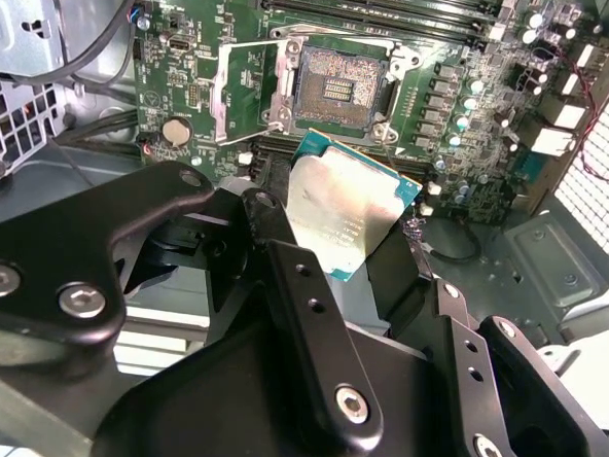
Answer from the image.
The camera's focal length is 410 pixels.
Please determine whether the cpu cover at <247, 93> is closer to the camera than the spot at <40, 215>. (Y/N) N
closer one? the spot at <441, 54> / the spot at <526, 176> the spot at <441, 54>
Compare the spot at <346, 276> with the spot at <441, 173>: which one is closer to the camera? the spot at <346, 276>
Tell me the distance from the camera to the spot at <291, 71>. 276 mm
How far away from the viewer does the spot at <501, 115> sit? 289 mm
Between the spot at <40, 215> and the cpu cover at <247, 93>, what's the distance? 237 mm
